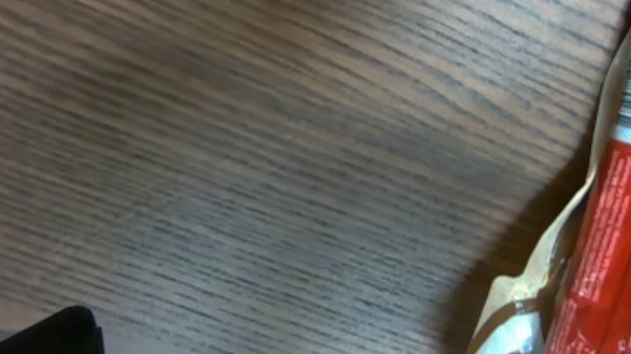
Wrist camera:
Q: Estimate the distance between the camera and the point at (78, 154). I need it in centimetres.
A: 17.2
Q: Is it the point at (35, 302) or the point at (93, 11) that's closer to the camera?
A: point at (93, 11)
Q: What is the depth value of the point at (190, 141) (centimetres)?
A: 16.8
Q: I want to know how far the point at (349, 91) is from the camera. I need it in centimetres.
A: 15.9
Q: what depth is the point at (525, 100) at
I need it in centimetres.
A: 15.5
Q: The point at (416, 29) closer than 6.5 cm to the lens? True or false?
A: False
